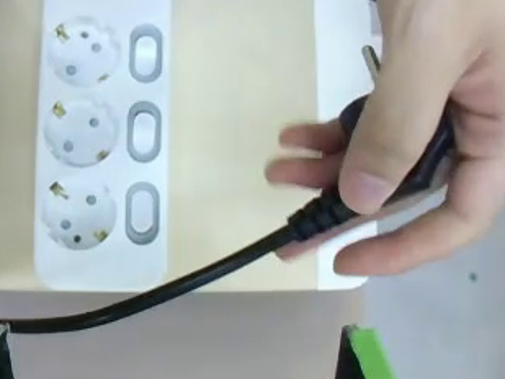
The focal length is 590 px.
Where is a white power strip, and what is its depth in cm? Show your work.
Location: (102, 167)
Opposite edges: (38, 125), (167, 126)
Apparent span = √((167 - 38)² + (126 - 125)²) = 129 px
Actual span ≈ 6.7 cm
Distance from the camera = focal length × actual span / apparent span = 590 × 6.7 / 129 = 30.6 cm
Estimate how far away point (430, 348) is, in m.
1.390
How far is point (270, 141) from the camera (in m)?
0.356
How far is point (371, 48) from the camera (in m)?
0.367
